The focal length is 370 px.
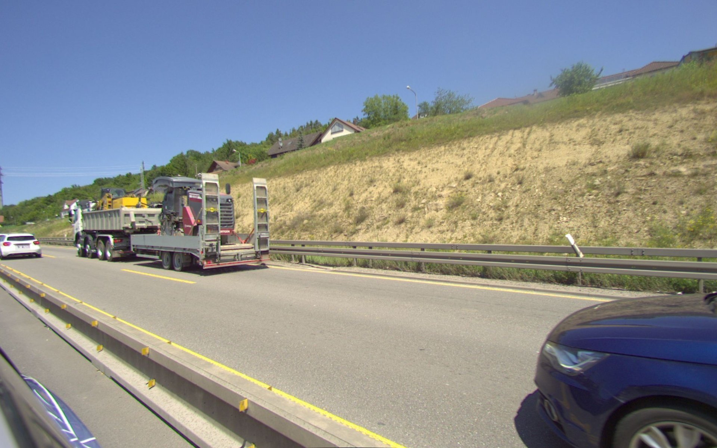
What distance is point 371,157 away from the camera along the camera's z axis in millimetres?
27752

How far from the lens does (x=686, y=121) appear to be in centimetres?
1484

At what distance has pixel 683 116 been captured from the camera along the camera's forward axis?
1519 centimetres

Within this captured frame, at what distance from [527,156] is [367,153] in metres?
13.3

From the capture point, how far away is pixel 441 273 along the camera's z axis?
10425 mm

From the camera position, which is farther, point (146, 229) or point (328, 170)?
point (328, 170)

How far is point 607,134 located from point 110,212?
2302 cm

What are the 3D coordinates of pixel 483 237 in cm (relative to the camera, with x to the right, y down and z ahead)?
(486, 54, 1392)

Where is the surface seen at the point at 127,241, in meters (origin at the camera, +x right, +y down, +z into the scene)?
(-10.10, 0.83, 16.72)

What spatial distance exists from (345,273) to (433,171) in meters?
11.2

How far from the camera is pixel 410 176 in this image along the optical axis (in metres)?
21.6

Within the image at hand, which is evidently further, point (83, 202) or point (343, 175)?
point (343, 175)

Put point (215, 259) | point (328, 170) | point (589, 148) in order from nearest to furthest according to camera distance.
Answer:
point (215, 259), point (589, 148), point (328, 170)

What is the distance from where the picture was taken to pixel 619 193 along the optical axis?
42.0ft

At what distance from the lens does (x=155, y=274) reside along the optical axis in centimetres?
1276

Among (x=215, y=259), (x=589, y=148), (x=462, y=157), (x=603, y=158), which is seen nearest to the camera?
(x=215, y=259)

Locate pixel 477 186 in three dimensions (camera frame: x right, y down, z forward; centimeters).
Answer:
(584, -168, 1752)

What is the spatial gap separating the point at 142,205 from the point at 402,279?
1315 centimetres

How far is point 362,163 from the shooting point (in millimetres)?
27561

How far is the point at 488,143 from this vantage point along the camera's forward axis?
2097 cm

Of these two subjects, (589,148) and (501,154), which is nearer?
(589,148)

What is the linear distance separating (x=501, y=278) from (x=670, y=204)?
6728 millimetres

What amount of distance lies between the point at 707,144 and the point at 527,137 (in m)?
7.53
